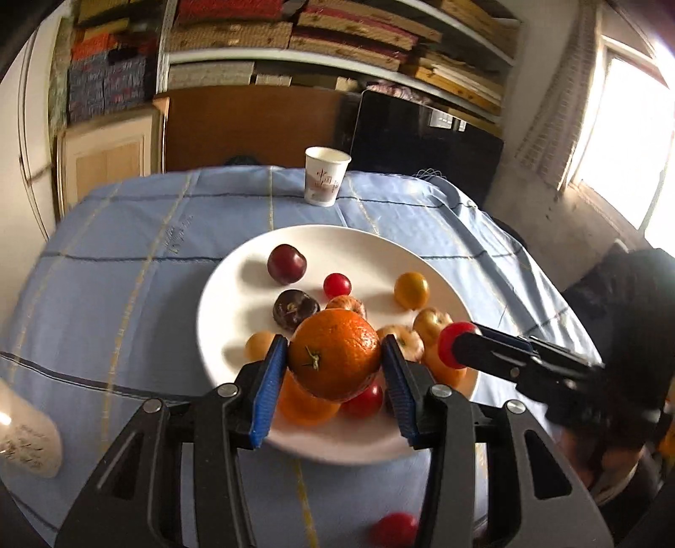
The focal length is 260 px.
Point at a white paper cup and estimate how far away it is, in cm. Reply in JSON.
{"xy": [324, 164], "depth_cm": 36.2}
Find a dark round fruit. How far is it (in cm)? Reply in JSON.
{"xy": [294, 305], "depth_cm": 21.9}
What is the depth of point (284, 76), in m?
0.919
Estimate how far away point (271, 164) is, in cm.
111.5
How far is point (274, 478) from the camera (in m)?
0.139
